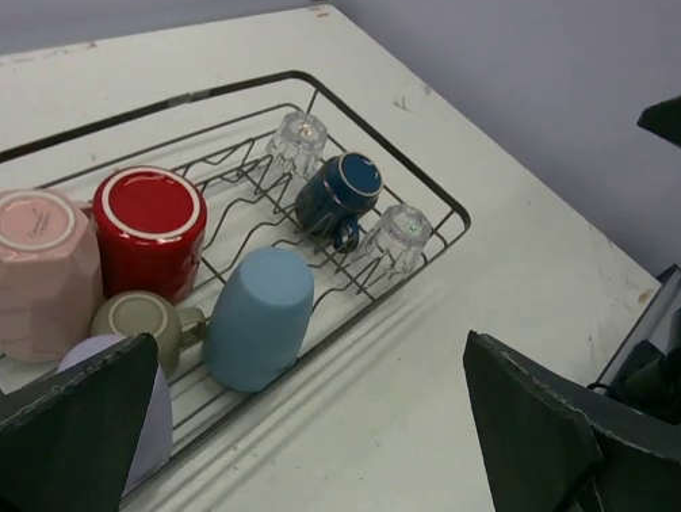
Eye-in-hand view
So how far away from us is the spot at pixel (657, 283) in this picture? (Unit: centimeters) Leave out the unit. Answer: 74.7
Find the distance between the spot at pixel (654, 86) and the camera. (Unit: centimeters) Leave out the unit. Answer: 70.9
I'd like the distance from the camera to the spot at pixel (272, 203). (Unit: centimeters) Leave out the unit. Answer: 56.2
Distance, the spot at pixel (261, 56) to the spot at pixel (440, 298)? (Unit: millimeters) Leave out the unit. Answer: 440
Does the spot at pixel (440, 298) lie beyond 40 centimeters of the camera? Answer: Yes
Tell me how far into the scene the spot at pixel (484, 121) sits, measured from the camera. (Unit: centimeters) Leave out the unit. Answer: 89.3
